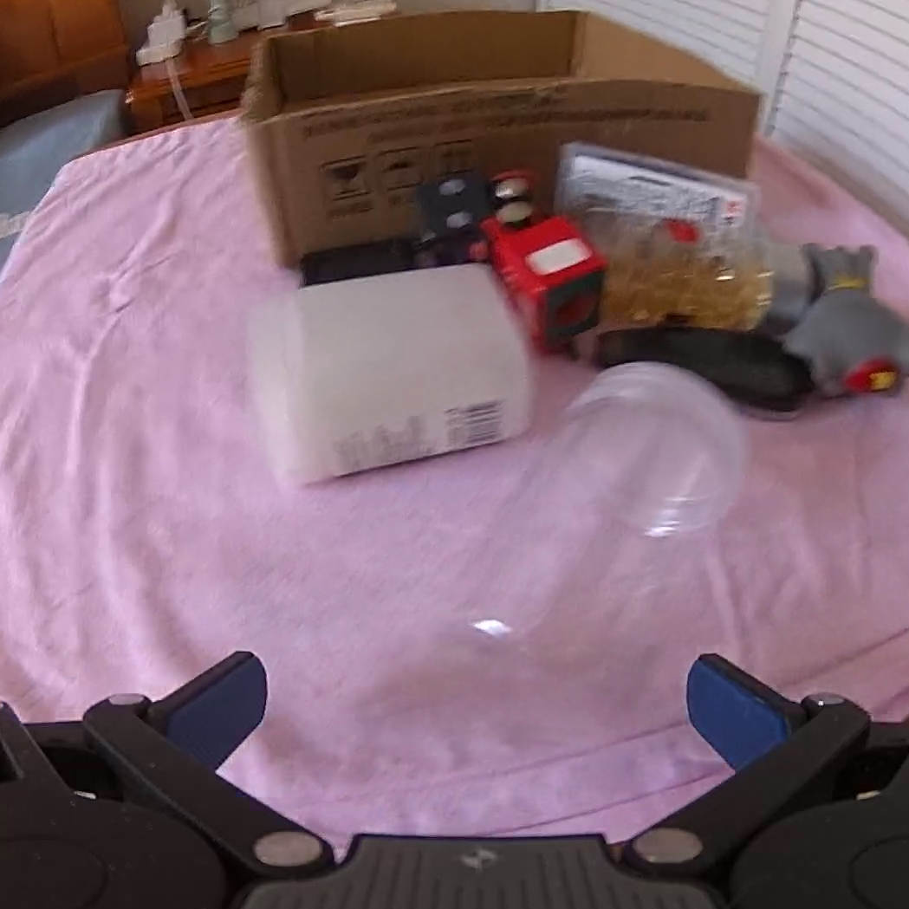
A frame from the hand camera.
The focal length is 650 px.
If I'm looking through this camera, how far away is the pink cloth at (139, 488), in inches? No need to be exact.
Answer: About 8in
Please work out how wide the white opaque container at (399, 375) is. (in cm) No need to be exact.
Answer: About 8cm
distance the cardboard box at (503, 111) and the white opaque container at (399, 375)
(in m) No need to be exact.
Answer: About 0.15m
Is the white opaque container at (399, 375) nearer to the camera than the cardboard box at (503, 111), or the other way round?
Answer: The white opaque container
